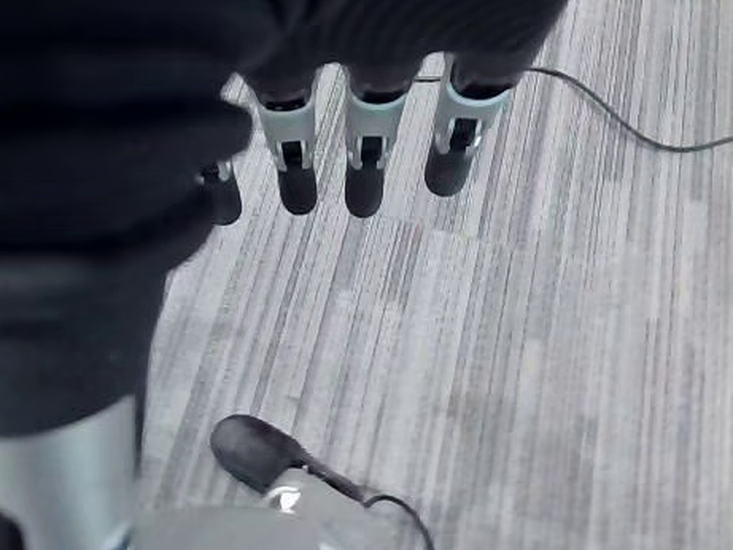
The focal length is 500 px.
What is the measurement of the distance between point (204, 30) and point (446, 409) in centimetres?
66.1

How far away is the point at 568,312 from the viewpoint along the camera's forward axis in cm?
73.8

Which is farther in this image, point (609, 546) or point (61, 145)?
point (609, 546)

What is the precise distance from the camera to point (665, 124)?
2.801 feet

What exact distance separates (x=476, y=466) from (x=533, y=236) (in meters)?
0.330

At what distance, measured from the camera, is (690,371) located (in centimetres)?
73.2

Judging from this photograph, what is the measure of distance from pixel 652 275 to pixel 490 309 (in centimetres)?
23.2

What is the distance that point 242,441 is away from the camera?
58.4cm

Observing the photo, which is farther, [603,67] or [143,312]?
[603,67]

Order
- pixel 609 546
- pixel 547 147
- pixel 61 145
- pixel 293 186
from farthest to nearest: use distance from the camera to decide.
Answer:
pixel 547 147
pixel 609 546
pixel 293 186
pixel 61 145

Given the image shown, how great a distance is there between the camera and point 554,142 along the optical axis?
82.6 cm

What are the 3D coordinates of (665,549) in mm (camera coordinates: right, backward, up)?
(349, -660, -326)

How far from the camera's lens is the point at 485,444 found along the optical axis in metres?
0.670

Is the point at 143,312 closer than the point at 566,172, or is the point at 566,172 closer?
the point at 143,312

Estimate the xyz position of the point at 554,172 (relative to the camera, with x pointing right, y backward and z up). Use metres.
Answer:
(0.274, -0.808, 0.153)

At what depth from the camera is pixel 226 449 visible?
0.584 m

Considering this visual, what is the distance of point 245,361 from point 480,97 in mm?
574

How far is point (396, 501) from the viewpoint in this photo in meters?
0.629

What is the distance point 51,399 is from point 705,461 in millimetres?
808

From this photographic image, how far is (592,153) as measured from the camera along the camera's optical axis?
2.713 ft

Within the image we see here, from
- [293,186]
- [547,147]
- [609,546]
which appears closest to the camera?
[293,186]

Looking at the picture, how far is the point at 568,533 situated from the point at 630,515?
8.0cm

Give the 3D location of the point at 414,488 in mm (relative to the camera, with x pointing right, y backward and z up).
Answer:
(57, -643, -265)
